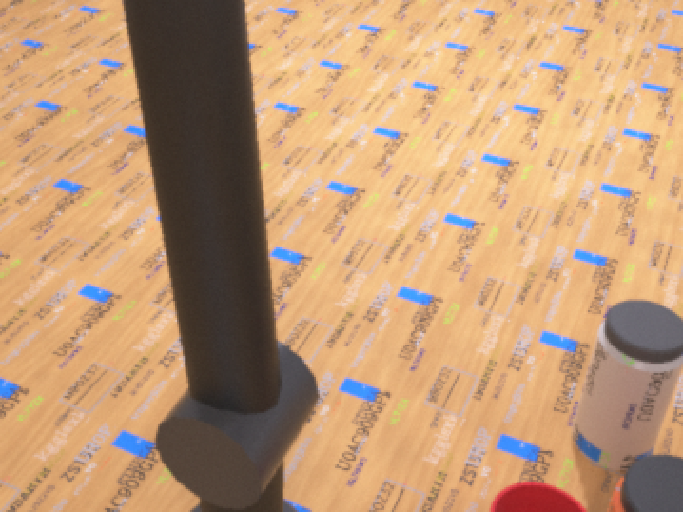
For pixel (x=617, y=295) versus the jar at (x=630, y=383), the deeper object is pixel (x=617, y=295).
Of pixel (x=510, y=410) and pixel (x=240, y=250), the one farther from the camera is pixel (x=510, y=410).
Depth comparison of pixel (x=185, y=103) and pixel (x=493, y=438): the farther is pixel (x=493, y=438).
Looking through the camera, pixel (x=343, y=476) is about 84 cm away.
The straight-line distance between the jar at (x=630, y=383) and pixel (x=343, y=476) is 26 cm.
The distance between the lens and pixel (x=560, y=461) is 87 cm.
